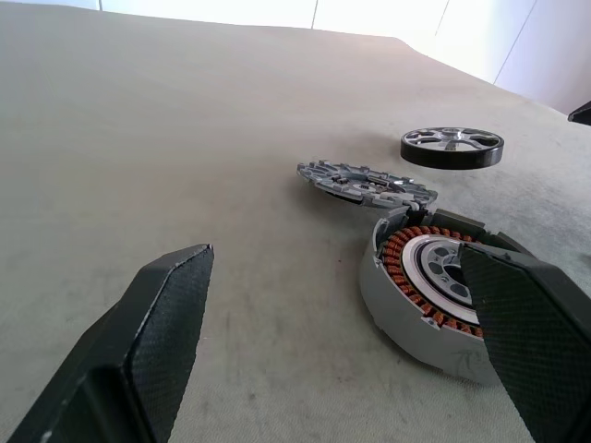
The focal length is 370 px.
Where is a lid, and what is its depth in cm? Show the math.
Location: (352, 189)
Endpoints: (298, 167), (429, 203)
Size in pixels = sqrt((429 - 298)**2 + (203 - 167)**2) = 136 px
True size ~ 7.5 cm
Distance from the camera = focal length * true size / size in pixels = 370 * 7.5 / 136 = 20.4 cm
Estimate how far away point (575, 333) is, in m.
0.061
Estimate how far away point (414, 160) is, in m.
0.265
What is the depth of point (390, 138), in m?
0.315
